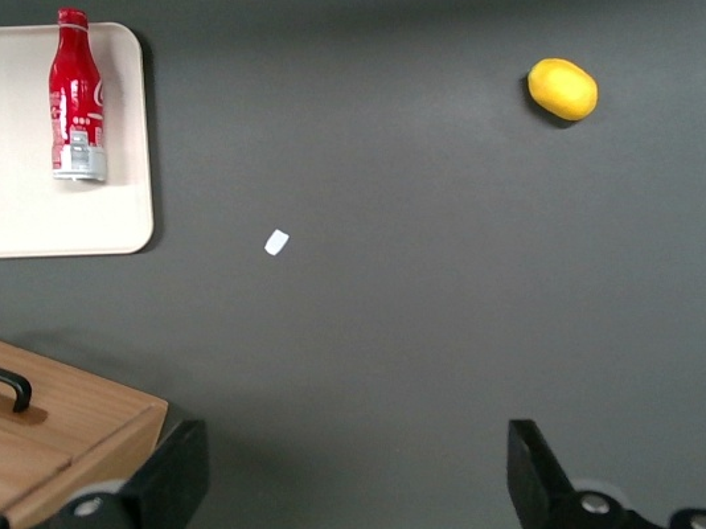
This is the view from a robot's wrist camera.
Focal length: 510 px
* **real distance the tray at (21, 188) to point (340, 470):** 51.4 cm.
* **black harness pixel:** Not found.
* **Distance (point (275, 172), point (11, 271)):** 34.5 cm.
